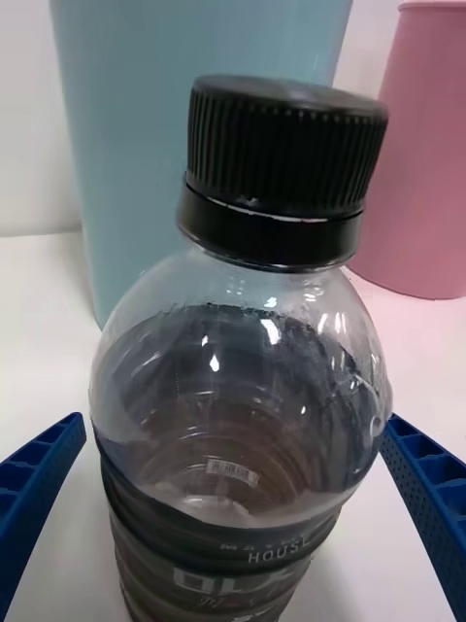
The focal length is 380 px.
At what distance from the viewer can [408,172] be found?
1.059ft

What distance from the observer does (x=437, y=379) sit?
0.880 ft

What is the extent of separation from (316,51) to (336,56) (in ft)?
0.07

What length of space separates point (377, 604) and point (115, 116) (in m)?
0.24

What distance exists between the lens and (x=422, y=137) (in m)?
0.30

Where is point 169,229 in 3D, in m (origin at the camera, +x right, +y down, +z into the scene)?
(-0.033, -0.044, 0.201)

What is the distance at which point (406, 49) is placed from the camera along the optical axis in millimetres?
300

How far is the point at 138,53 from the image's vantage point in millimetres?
155

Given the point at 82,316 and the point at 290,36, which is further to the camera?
the point at 82,316

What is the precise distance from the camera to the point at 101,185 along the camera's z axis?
0.20 metres

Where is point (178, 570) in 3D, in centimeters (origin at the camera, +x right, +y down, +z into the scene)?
(-1.3, 6.0, 8.9)

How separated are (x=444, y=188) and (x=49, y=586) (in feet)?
1.19

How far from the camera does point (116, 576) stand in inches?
5.93

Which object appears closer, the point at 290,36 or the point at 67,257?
the point at 290,36

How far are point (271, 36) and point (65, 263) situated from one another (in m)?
0.27

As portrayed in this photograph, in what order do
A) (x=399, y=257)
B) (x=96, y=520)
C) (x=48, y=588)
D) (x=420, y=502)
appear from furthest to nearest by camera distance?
(x=399, y=257), (x=96, y=520), (x=48, y=588), (x=420, y=502)

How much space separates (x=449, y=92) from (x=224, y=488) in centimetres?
32.7

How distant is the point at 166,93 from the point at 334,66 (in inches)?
3.45

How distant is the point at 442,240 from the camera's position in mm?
332

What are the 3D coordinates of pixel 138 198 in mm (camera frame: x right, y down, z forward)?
(-48, -59, 195)

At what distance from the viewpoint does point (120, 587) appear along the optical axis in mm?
146

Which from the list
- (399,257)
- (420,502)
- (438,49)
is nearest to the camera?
(420,502)

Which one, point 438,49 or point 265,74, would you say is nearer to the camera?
point 265,74
